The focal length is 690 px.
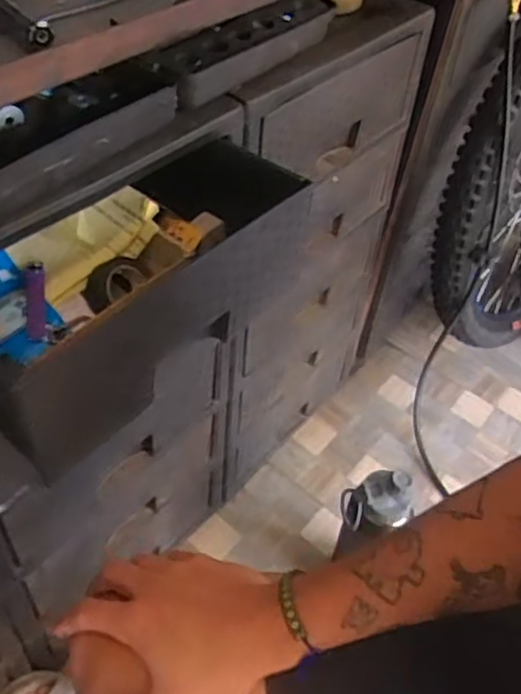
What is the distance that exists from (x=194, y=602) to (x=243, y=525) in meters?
0.731

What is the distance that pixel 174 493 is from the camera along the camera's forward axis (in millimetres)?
1046

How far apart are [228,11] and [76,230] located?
23.9 centimetres

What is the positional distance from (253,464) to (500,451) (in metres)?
0.480

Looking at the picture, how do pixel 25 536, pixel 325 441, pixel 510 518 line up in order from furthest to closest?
pixel 325 441, pixel 25 536, pixel 510 518

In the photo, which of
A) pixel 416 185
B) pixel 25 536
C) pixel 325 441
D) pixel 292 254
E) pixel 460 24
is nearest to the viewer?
pixel 292 254

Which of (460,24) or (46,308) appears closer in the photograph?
(46,308)

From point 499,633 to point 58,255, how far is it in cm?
48.3

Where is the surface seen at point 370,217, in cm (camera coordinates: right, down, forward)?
(17.0, -20.4, 104.1)

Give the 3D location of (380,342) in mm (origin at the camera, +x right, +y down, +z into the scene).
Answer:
(269, -15, 1540)

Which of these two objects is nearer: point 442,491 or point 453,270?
point 453,270

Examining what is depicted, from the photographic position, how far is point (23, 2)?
19.42 inches

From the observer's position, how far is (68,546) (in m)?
0.879

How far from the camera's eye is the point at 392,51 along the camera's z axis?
31.82 inches

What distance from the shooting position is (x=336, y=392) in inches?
56.15

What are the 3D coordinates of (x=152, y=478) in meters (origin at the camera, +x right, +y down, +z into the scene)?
(-0.147, 0.175, 0.968)

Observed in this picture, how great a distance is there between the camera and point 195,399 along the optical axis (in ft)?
3.054

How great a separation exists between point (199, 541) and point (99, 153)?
794mm

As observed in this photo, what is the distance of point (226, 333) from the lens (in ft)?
2.071

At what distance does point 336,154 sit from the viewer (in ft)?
2.866

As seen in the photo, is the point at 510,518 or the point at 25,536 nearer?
the point at 510,518

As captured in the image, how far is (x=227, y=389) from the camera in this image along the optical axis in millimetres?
988

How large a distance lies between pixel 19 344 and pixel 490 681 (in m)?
0.450
